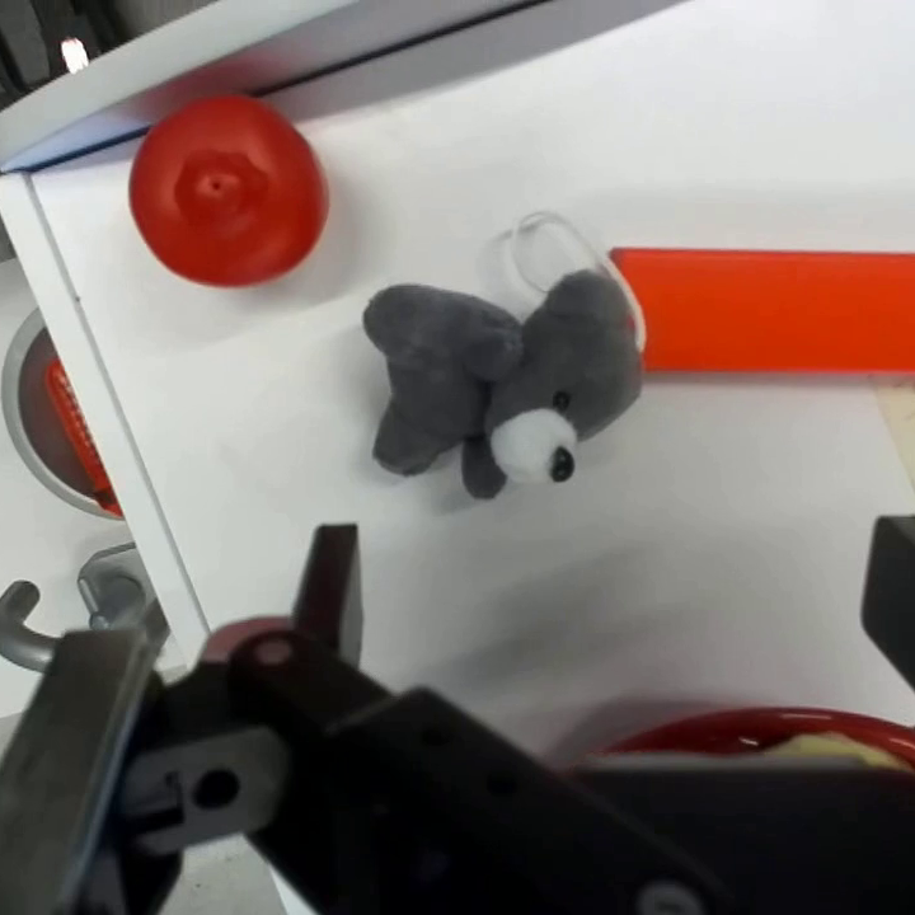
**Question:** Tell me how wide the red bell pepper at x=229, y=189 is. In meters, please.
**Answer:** 0.039

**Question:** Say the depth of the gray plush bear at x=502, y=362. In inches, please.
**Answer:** 7.9

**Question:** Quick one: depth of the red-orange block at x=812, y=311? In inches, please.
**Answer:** 8.8

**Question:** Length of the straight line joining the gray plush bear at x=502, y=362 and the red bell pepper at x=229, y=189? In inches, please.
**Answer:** 2.6

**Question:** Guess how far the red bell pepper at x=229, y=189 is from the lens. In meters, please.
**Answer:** 0.185

